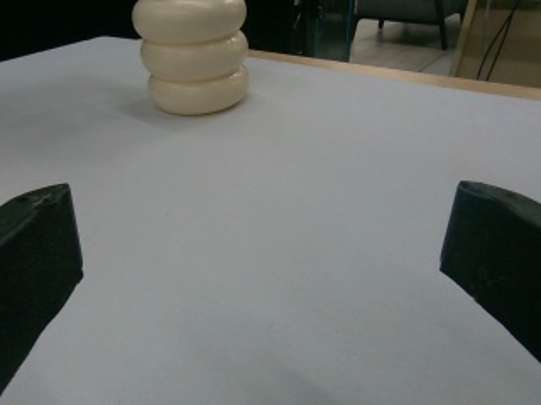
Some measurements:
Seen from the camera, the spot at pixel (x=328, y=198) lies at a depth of 23.6 cm.
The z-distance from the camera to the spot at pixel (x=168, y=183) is 25.4 cm.
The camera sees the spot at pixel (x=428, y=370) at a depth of 14.4 cm.
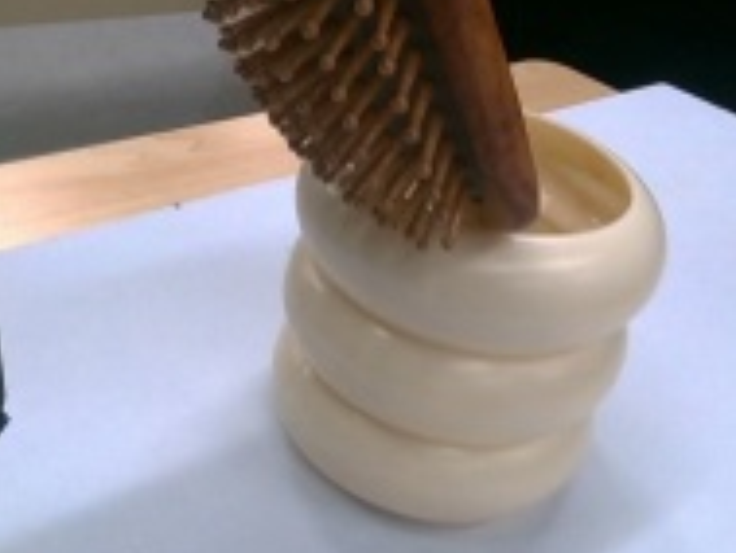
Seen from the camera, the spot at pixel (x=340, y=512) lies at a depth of 25.4 cm.
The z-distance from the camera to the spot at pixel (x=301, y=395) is 25.5 cm.
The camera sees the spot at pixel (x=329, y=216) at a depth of 21.8 cm.
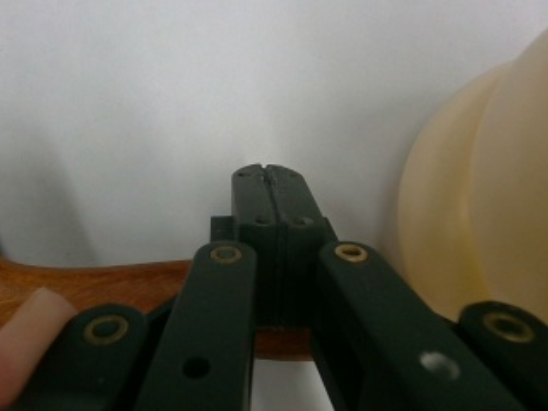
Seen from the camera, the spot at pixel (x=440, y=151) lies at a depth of 10.6 cm.
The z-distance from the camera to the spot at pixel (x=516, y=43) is 14.9 cm.
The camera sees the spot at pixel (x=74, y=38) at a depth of 12.0 cm.
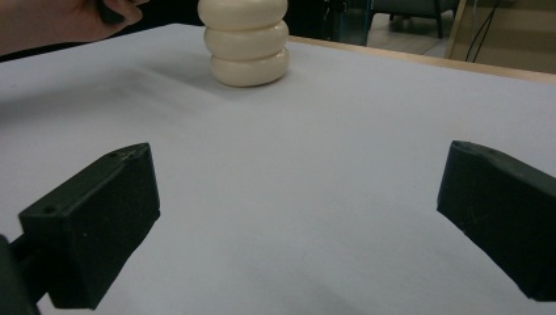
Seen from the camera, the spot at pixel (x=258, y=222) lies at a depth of 17.7 cm.
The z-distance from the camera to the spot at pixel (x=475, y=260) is 14.6 cm.
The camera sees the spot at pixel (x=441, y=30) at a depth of 303.7 cm.
